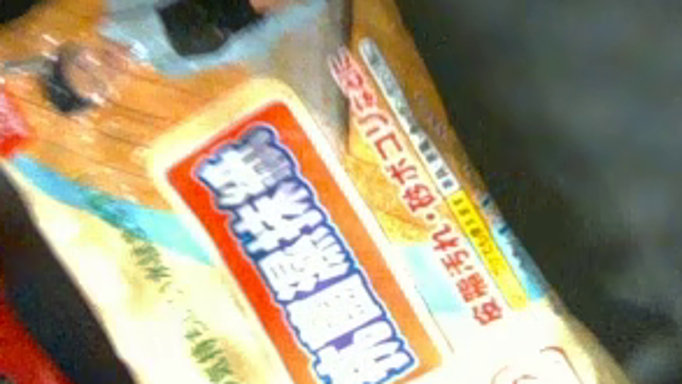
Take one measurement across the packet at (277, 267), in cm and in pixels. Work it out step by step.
Physical size ≈ 11.7 cm
Edge pixels: (123, 358), (462, 158)
Size in pixels = √((462 − 123)² + (358 − 158)²) = 394 px
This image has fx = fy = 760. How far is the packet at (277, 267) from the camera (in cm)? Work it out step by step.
Depth = focal length × physical size / size in pixels = 760 × 11.7 / 394 = 22.6 cm
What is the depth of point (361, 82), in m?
0.220
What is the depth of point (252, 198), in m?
0.215
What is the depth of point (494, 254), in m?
0.220
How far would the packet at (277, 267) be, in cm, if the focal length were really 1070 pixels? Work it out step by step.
Depth = focal length × physical size / size in pixels = 1070 × 11.7 / 394 = 31.8 cm
